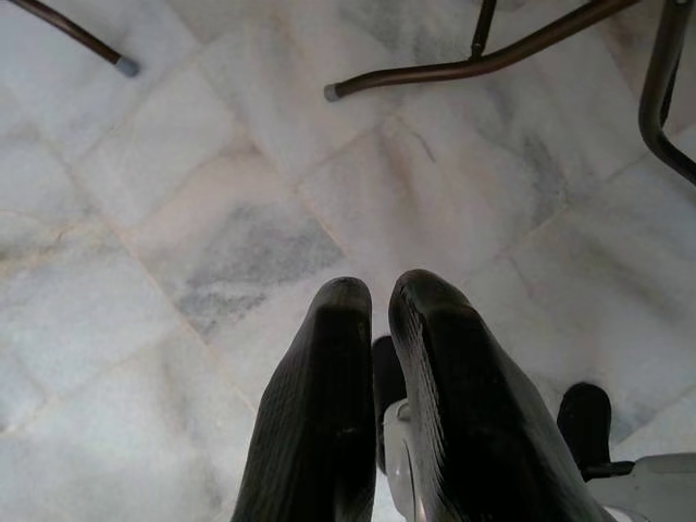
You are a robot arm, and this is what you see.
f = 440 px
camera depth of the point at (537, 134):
27.5 in.
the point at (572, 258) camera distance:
26.5 in.
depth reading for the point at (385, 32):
28.5 in.
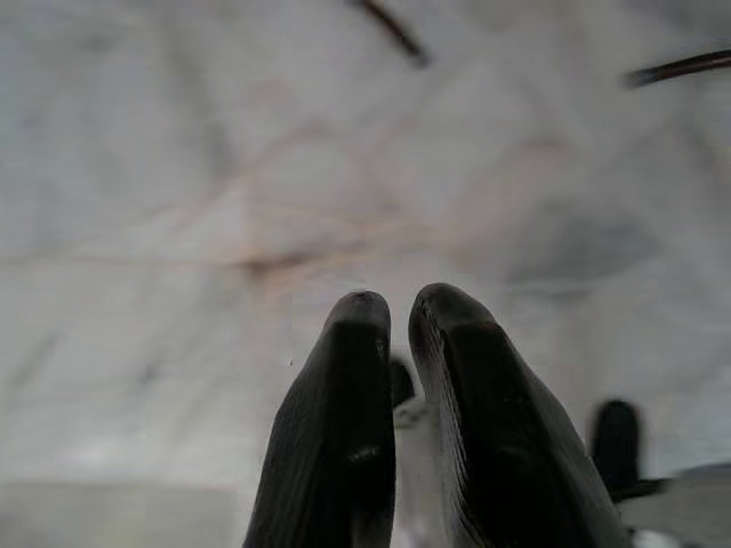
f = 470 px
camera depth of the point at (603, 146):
30.8 in.
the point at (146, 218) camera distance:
30.8 in.
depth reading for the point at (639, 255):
30.3 in.
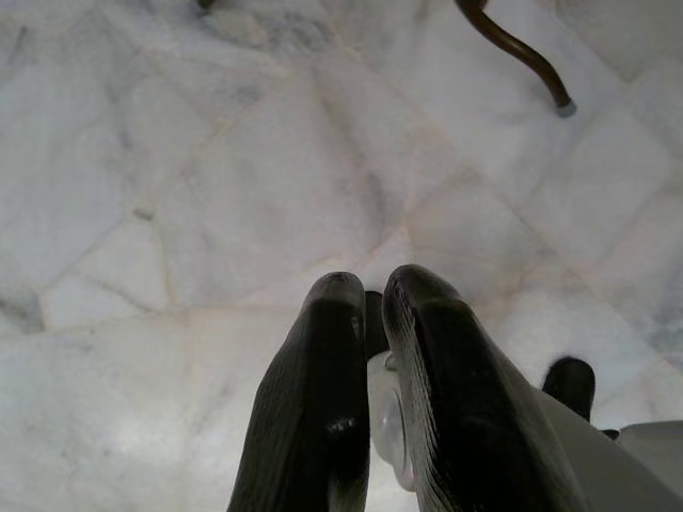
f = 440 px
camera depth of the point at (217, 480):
24.8 in.
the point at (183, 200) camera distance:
26.9 in.
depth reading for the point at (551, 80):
25.5 in.
